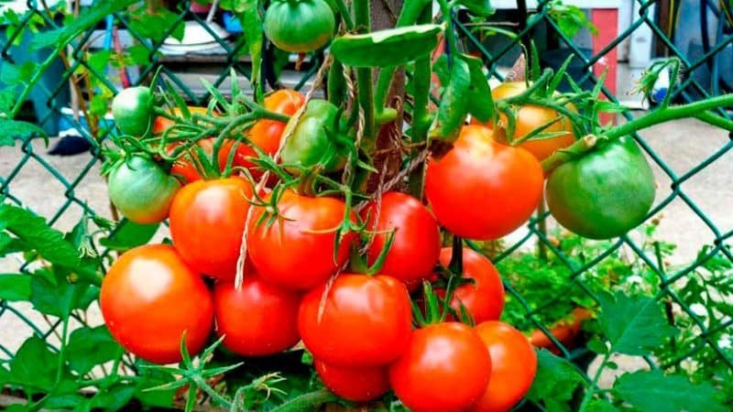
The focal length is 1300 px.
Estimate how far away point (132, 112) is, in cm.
86.7
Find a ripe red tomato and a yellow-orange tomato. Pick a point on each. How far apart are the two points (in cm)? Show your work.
Ripe red tomato: at (156, 304), depth ≈ 83.3 cm
Yellow-orange tomato: at (531, 123), depth ≈ 82.3 cm
Gap across the image ≈ 26.7 cm
Depth gap = 83.3 - 82.3 = 1.0 cm
Straight-line distance = √(gap across the image² + depth gap²) = √(26.7² + 1.0²) = 26.7 cm
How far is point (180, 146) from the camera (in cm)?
84.2
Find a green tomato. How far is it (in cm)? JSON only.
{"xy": [603, 190], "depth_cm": 80.6}
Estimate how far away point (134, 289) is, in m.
0.84
